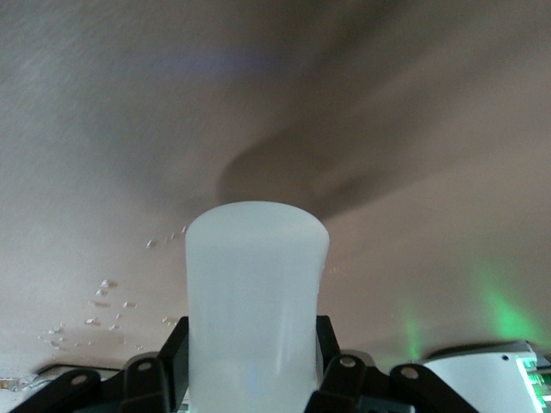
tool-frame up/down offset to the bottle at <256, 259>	44 mm up.
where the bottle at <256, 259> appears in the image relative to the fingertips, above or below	Above.
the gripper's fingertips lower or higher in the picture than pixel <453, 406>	Higher.
